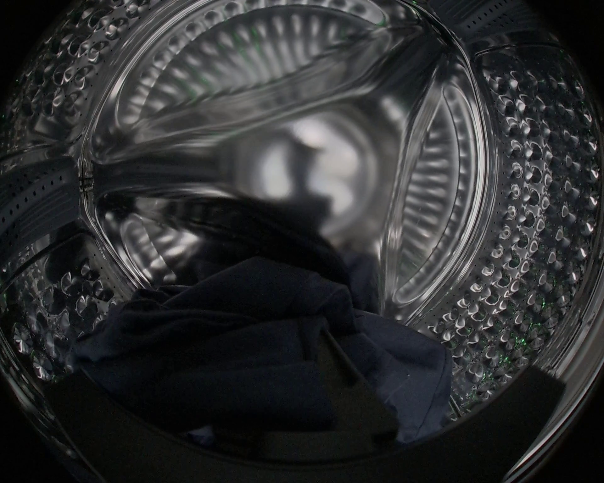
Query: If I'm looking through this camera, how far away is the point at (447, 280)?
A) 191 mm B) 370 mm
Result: A) 191 mm
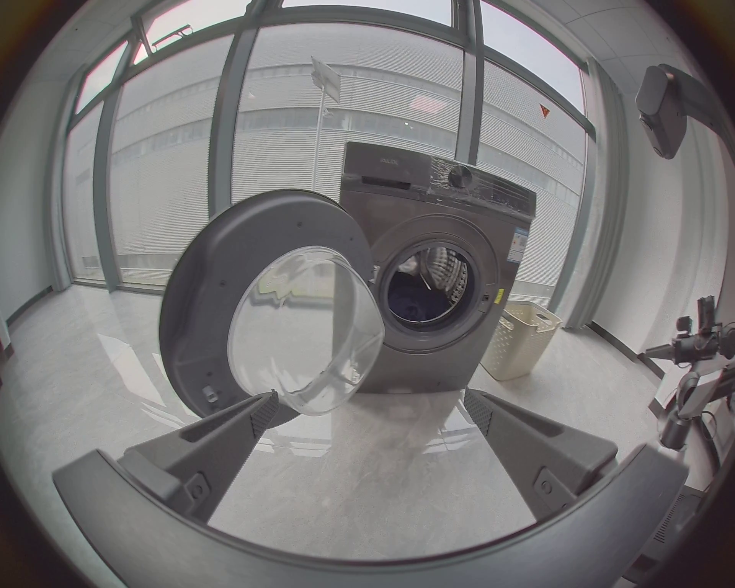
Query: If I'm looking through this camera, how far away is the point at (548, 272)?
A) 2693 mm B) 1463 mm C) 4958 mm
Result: B) 1463 mm
